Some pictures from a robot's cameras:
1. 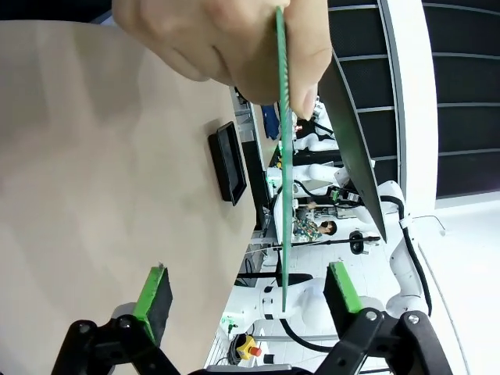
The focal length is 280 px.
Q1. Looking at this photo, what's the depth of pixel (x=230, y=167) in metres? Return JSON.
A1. {"value_m": 0.714}

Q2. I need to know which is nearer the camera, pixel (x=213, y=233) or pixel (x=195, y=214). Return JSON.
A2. {"value": "pixel (x=195, y=214)"}

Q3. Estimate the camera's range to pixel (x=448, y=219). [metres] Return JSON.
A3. {"value_m": 4.040}

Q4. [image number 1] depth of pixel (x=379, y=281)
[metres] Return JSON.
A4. {"value_m": 3.400}

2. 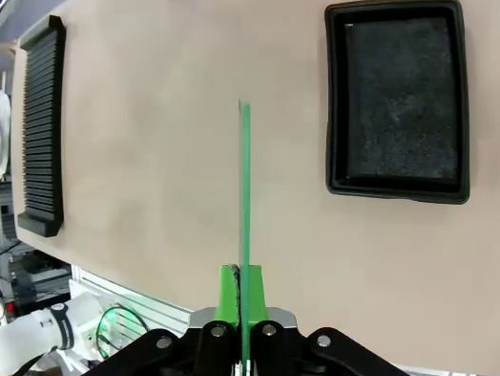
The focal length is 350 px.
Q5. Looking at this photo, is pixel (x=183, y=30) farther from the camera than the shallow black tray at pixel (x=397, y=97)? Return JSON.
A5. {"value": true}

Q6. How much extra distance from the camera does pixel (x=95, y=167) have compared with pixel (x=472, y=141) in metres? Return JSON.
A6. {"value_m": 0.301}

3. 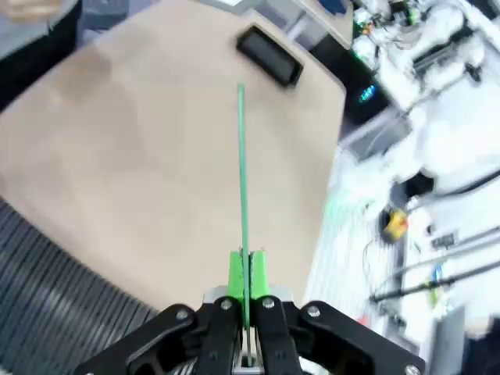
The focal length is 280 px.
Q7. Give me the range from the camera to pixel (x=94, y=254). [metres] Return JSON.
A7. {"value_m": 0.321}

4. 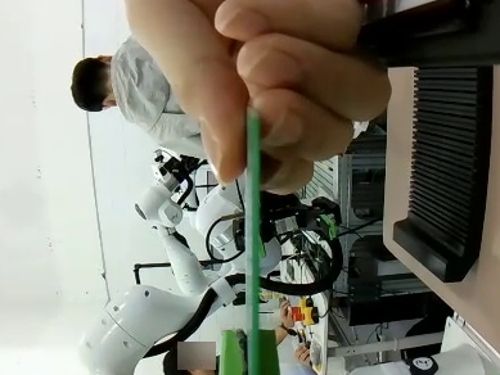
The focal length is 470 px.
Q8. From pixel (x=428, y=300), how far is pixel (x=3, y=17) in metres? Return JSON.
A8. {"value_m": 4.496}

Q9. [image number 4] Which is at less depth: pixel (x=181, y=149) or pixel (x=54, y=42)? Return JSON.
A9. {"value": "pixel (x=181, y=149)"}

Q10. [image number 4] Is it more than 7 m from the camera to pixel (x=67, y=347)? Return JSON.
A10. {"value": false}

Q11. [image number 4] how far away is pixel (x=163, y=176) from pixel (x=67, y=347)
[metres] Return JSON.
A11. {"value_m": 3.257}

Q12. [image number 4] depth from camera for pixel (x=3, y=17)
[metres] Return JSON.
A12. {"value_m": 4.015}

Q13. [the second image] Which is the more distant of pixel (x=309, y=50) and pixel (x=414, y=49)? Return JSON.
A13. {"value": "pixel (x=309, y=50)"}

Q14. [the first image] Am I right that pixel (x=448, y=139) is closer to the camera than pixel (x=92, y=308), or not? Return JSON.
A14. {"value": false}

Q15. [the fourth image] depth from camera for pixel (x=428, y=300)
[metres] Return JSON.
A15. {"value_m": 2.282}

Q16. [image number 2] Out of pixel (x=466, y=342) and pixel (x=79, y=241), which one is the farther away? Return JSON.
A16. {"value": "pixel (x=79, y=241)"}

